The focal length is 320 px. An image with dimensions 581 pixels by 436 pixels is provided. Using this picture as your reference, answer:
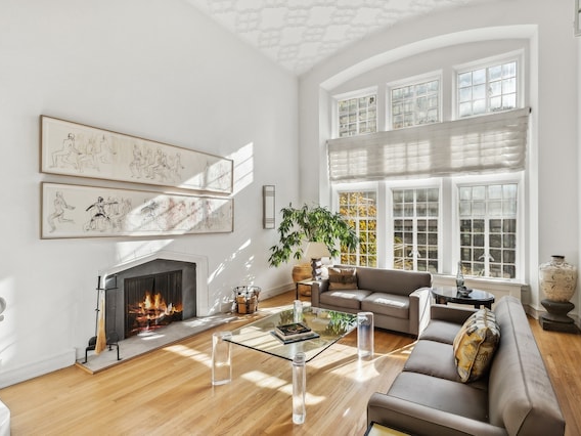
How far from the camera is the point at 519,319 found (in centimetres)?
227

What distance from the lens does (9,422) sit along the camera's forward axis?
2.19 metres

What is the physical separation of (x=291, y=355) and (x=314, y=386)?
50 cm

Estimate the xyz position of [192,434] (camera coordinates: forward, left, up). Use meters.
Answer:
(2.21, 0.67, -1.48)

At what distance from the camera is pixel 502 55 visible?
535 cm

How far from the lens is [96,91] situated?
11.4ft

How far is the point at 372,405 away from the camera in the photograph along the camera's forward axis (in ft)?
5.24

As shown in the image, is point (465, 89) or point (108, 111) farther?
point (465, 89)

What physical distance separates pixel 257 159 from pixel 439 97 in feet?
11.4

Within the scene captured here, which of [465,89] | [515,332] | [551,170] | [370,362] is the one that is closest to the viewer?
[515,332]

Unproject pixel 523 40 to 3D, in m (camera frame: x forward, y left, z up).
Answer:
(5.18, -3.71, 2.83)

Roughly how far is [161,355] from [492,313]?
3.24 m

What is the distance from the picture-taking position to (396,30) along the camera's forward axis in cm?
588

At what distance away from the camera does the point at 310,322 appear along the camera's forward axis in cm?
341

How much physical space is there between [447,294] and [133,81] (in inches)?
180

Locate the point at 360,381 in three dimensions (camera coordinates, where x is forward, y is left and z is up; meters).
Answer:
(2.92, -0.63, -1.48)

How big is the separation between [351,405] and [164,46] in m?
4.56

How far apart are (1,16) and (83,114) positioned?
3.11ft

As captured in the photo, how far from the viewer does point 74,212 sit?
10.6 ft

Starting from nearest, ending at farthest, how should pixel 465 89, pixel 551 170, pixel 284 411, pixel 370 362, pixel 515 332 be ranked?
pixel 515 332, pixel 284 411, pixel 370 362, pixel 551 170, pixel 465 89

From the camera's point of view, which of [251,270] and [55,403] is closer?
[55,403]

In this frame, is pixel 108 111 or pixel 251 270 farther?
pixel 251 270

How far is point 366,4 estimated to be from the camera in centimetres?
532
